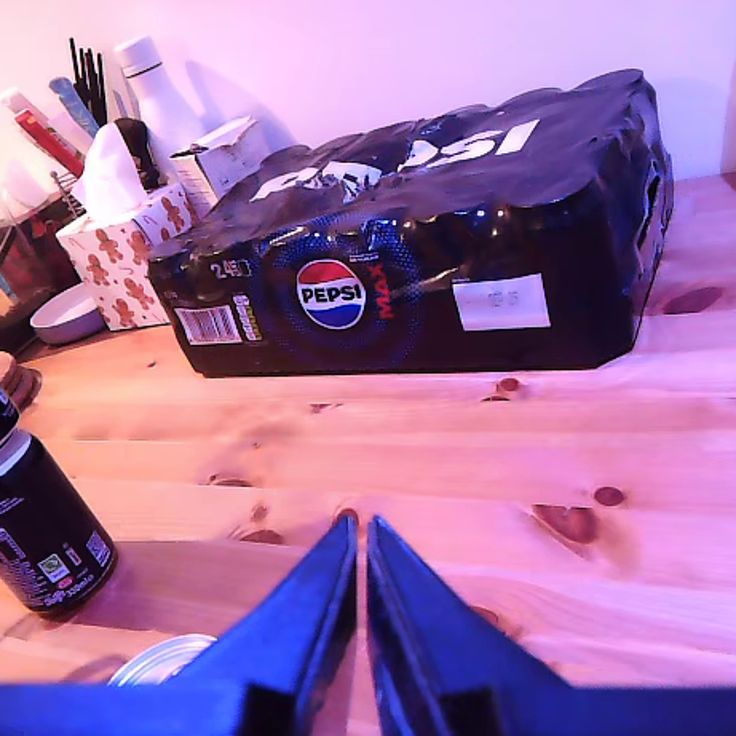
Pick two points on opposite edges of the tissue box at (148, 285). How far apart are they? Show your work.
Actual size ≈ 12.5 cm
Edges: (122, 215), (163, 323)
Size in the image = √((163 - 122)² + (323 - 215)²) = 116 px
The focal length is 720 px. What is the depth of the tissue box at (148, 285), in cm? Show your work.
Distance = focal length · actual size / size in the image = 720 · 12.5 / 116 = 77.6 cm
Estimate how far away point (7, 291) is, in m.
0.96
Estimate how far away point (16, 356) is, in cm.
89.4
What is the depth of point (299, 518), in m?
0.46
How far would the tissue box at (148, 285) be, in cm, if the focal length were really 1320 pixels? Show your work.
Distance = focal length · actual size / size in the image = 1320 · 12.5 / 116 = 142.2 cm
